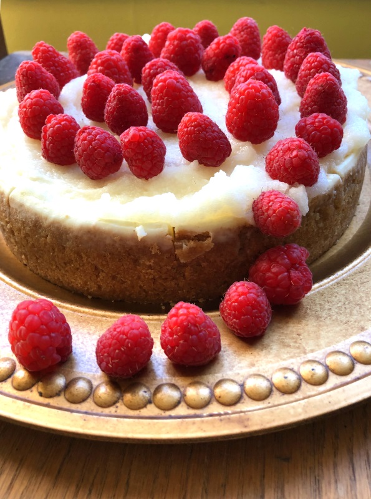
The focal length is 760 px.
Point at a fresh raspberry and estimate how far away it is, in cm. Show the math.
Position in the image: (39, 335)
Opposite edges: (28, 300), (50, 367)
Apparent span = √((50 − 28)² + (367 − 300)²) = 71 px
True span ≈ 2.3 cm
Distance from the camera = focal length × true span ÷ apparent span = 760 × 2.3 ÷ 71 = 24.6 cm
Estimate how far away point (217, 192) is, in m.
0.27
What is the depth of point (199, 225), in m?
0.28
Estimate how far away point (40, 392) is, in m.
0.25
